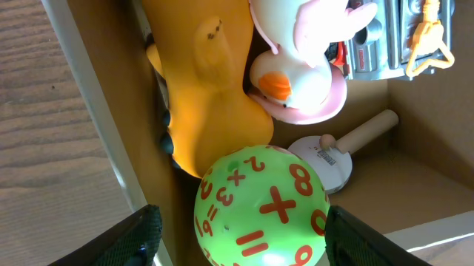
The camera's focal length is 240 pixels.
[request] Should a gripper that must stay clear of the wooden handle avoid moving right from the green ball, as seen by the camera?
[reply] Yes.
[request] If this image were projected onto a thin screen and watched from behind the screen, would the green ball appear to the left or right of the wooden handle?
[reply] Right.
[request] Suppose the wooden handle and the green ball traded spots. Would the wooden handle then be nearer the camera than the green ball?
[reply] Yes.
